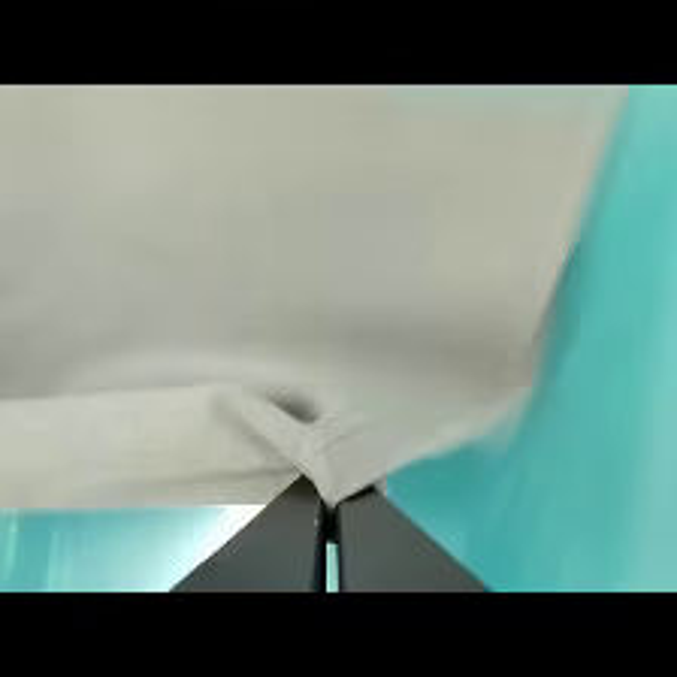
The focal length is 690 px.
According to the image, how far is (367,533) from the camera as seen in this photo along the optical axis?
125mm

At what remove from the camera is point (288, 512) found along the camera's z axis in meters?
0.135

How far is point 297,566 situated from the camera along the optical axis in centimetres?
11.4

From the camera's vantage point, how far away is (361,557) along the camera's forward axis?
116 mm

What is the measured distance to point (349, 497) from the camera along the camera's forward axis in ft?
0.472

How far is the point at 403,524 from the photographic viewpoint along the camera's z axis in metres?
0.129

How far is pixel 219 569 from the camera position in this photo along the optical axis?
112 mm

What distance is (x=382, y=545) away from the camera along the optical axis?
120 millimetres

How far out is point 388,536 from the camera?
0.403 feet
